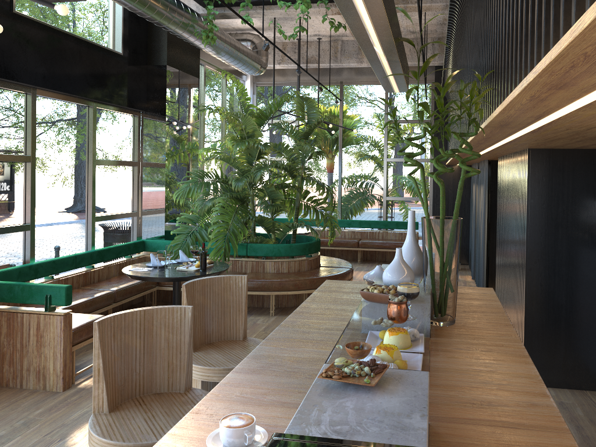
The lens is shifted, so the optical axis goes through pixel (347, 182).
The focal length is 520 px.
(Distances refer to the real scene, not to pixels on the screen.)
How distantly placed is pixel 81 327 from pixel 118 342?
2.39 m

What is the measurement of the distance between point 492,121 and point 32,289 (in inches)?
154

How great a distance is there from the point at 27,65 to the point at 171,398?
416 centimetres

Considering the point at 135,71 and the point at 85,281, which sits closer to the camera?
the point at 85,281

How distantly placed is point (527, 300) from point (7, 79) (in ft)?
16.9

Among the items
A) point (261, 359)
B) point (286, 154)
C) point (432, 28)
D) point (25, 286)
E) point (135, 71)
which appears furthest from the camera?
point (432, 28)

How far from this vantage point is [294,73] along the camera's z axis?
11161 mm

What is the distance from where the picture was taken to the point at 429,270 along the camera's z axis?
250 cm

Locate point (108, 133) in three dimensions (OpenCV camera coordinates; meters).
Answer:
(-3.06, -0.62, 6.63)

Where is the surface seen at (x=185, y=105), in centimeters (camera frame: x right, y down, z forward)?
(-243, -116, 774)

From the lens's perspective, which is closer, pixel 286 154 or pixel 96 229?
pixel 96 229

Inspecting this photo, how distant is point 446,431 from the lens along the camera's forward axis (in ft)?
4.79

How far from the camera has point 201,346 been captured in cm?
315

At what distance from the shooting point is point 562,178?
4349 millimetres

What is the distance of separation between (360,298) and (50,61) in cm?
443

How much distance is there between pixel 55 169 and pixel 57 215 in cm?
51

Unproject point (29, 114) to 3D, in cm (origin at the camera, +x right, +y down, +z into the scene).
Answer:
(-325, -69, 529)

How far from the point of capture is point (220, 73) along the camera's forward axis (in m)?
9.96

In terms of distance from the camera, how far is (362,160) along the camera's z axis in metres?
11.0

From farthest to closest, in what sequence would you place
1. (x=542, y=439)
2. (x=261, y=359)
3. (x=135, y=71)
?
(x=135, y=71)
(x=261, y=359)
(x=542, y=439)

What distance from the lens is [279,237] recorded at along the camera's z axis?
24.6 ft

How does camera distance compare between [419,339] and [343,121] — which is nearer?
[419,339]

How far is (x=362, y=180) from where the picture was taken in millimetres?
11034
